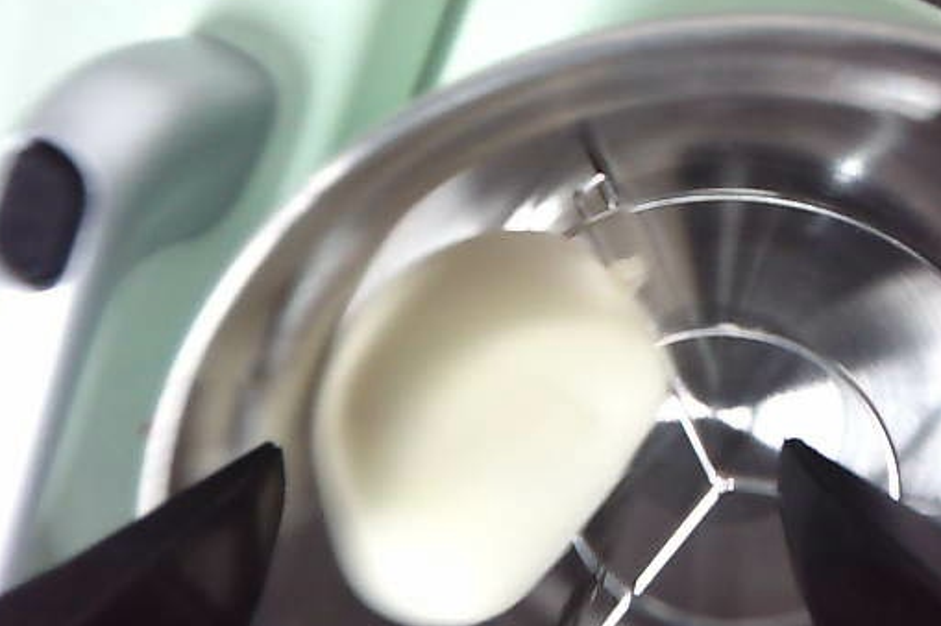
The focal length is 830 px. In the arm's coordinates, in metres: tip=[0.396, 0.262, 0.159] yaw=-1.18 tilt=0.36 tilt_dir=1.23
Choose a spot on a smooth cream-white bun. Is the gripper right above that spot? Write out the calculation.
Smooth cream-white bun: at (479, 421)
Spot straight below the gripper: (543, 460)
Gap right in the image ≈ -0.009 m
Gap up in the image ≈ 0.007 m
Image right, in the arm's axes = (cos(yaw), sin(yaw)) = (cos(-1.18), sin(-1.18)) = (0.381, -0.925)
Image up, in the arm's axes = (-sin(yaw), cos(yaw)) = (0.925, 0.381)
Move = gap right * image right + gap up * image up = -0.009 * (0.381, -0.925) + 0.007 * (0.925, 0.381) = (0.003, 0.011) m
New position = tip + move = (0.396, 0.262) + (0.003, 0.011) = (0.399, 0.273) m
Length of the move = sqrt(0.003^2 + 0.011^2) = 0.011 m
Lined up (within 0.02 m)? 0.011 < 0.02, so yes
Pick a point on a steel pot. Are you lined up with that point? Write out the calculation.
Steel pot: at (849, 60)
Spot straight below the gripper: (543, 460)
Gap right in the image ≈ 0.041 m
Gap up in the image ≈ 0.060 m
Image right, in the arm's axes = (cos(yaw), sin(yaw)) = (cos(-1.18), sin(-1.18)) = (0.381, -0.925)
Image up, in the arm's axes = (-sin(yaw), cos(yaw)) = (0.925, 0.381)
Move = gap right * image right + gap up * image up = 0.041 * (0.381, -0.925) + 0.060 * (0.925, 0.381) = (0.071, -0.015) m
New position = tip + move = (0.396, 0.262) + (0.071, -0.015) = (0.467, 0.247) m
Length of the move = sqrt(0.071^2 + (-0.015)^2) = 0.073 m
Lined up (within 0.02 m)? 0.073 >= 0.02, so no
